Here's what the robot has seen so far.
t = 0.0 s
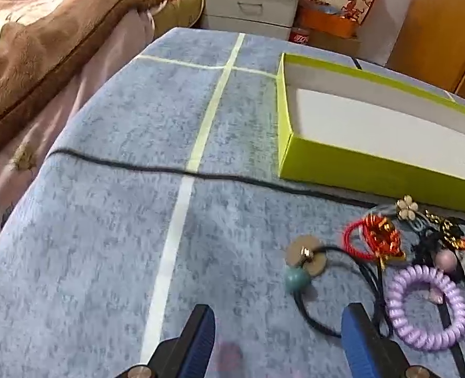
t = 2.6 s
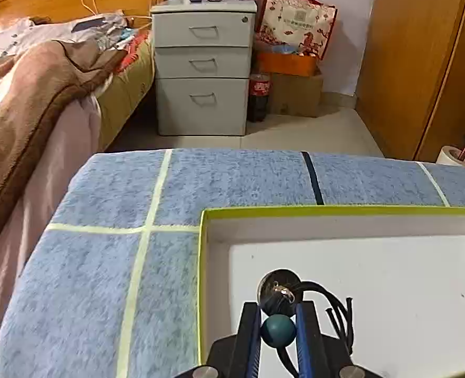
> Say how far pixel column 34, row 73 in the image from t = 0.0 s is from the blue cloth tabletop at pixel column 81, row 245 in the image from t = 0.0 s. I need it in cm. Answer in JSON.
{"result_cm": 44.0}
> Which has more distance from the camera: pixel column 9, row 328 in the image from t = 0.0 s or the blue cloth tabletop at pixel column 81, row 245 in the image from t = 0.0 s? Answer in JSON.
{"result": "blue cloth tabletop at pixel column 81, row 245 in the image from t = 0.0 s"}
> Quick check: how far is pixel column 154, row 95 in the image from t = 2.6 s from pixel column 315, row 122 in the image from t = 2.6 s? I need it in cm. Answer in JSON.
{"result_cm": 79.4}
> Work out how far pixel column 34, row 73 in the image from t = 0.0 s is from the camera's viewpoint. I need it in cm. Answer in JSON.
{"result_cm": 43.7}
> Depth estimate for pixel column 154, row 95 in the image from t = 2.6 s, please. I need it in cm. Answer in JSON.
{"result_cm": 135.8}
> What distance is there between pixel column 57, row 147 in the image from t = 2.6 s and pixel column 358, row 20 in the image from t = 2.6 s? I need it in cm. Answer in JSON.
{"result_cm": 156.1}
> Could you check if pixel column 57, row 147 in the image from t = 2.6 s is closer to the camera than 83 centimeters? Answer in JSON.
{"result": true}
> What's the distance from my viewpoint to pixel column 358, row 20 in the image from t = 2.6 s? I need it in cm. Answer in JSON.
{"result_cm": 146.6}
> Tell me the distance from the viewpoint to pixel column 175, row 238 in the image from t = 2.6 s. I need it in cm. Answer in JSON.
{"result_cm": 26.1}
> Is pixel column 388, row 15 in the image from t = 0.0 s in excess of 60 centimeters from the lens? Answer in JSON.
{"result": true}
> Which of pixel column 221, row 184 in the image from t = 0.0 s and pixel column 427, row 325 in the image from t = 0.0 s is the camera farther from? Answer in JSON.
{"result": "pixel column 221, row 184 in the image from t = 0.0 s"}
